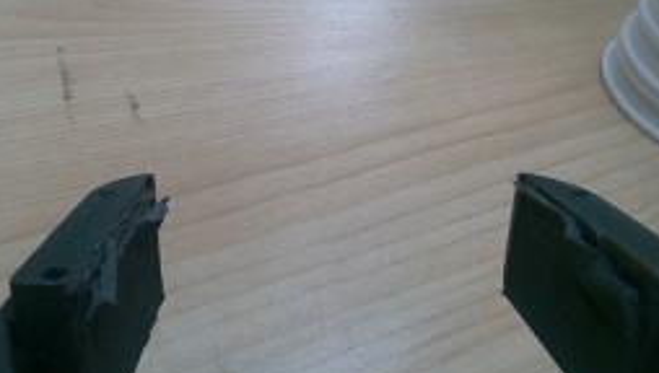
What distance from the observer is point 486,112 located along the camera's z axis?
21.9cm

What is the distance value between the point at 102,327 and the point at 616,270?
0.226ft

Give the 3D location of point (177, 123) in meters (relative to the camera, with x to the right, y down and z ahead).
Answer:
(-0.052, -0.021, 0.186)

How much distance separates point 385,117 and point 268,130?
44 mm

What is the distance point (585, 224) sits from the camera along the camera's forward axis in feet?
0.283

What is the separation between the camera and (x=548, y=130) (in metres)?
0.219

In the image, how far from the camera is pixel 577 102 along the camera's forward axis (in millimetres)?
232

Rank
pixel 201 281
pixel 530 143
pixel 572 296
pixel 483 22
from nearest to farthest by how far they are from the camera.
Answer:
pixel 572 296, pixel 201 281, pixel 530 143, pixel 483 22

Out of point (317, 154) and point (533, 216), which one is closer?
point (533, 216)

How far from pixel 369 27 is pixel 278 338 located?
0.480 ft

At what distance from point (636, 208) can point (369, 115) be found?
3.76 inches

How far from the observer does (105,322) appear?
0.235ft

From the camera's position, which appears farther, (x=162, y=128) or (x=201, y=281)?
(x=162, y=128)

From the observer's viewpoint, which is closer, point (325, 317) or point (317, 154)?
point (325, 317)

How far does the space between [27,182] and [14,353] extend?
0.114m

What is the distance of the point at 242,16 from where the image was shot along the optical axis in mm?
230

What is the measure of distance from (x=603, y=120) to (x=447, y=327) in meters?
0.120

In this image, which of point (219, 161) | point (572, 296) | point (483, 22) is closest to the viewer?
point (572, 296)

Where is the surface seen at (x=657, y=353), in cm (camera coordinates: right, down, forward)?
(4.0, 2.0, 7.3)

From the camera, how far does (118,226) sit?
3.16 inches

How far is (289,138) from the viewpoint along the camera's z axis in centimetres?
19.1

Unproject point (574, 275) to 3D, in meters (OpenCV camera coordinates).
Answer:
(0.035, 0.013, 0.084)

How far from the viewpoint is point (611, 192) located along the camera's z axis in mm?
203
